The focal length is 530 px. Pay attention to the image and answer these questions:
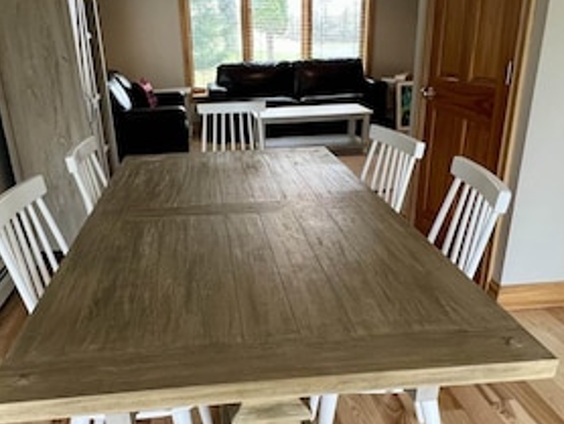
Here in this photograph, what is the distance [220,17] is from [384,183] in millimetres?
5496

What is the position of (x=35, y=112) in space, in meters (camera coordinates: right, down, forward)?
(-1.25, -0.48, 2.70)

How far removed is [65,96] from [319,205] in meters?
1.74

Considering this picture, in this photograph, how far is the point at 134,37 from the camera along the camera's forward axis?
22.1ft

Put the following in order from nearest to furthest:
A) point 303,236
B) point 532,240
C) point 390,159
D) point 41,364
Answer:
point 41,364 → point 303,236 → point 390,159 → point 532,240

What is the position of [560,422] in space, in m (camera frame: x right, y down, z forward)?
(0.93, 0.71, 1.75)

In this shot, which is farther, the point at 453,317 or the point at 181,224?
the point at 181,224

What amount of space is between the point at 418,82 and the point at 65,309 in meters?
2.69

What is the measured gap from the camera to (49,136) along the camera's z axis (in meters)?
2.73

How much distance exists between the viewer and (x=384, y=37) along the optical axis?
287 inches

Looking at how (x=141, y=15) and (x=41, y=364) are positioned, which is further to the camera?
(x=141, y=15)

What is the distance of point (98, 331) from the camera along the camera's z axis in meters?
0.89

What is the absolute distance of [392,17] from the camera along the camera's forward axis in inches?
285

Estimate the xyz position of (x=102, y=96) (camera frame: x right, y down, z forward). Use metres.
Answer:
(-1.15, -0.71, 3.43)

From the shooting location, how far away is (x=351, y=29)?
7.26 m

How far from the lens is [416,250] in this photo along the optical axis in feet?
3.96

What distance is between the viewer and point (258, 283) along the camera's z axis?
1.07 meters

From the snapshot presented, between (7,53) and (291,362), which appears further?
(7,53)

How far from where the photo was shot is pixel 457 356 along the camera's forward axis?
0.83 meters

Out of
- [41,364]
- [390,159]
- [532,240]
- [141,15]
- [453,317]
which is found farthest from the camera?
[141,15]

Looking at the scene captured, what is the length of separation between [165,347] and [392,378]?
36cm

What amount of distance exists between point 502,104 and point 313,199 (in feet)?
4.12

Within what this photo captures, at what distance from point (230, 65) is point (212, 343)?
607 cm
